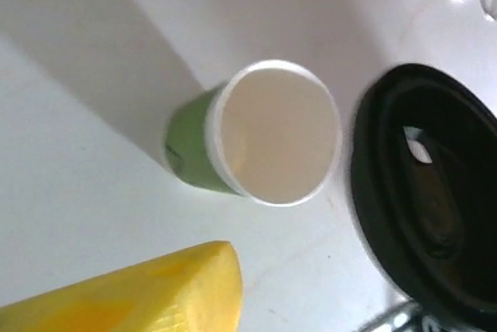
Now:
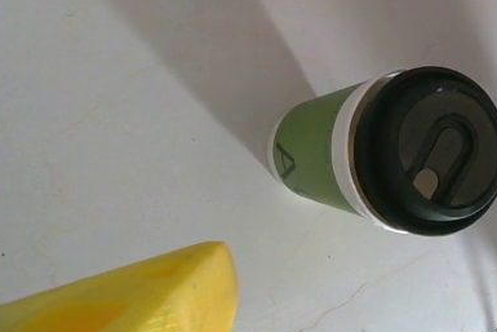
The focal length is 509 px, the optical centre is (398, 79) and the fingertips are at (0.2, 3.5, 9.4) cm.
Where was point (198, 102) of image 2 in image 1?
[84, 109]
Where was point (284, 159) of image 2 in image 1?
[175, 158]
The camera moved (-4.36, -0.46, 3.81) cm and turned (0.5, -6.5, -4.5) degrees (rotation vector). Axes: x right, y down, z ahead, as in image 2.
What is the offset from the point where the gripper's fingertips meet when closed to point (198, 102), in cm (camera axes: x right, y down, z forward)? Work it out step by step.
In image 1: (84, 109)
Lens distortion: small
Corrected for the turn = (84, 109) rotated by (-0.5, 6.5, 4.5) degrees = (157, 90)
Shift in x = 157 − 198 = -41 px
Pixels from centre = 157 − 398 = -241 px
Depth = (focal length × move right − pixels from centre × move ahead) ÷ shift = (509 × (-4.36) − (-241) × 3.81) ÷ (-41) = (-2219.24 − (-918.21)) ÷ (-41) = -1301.03 ÷ (-41) = 31.7 cm
Right of the camera = (x − centre x) × depth ÷ focal length = (198 − 398) × 31.7 ÷ 509 = -12.5 cm
Down from the camera = (y − centre y) × depth ÷ focal length = (102 − 79) × 31.7 ÷ 509 = 1.4 cm
From the fingertips = (right, down, depth) − fingertips = (-12.5, 1.4, 31.7) − (0.2, 3.5, 9.4) = (-12.7, -2.1, 22.3) cm
If I closed now, would that point be between the fingertips? no
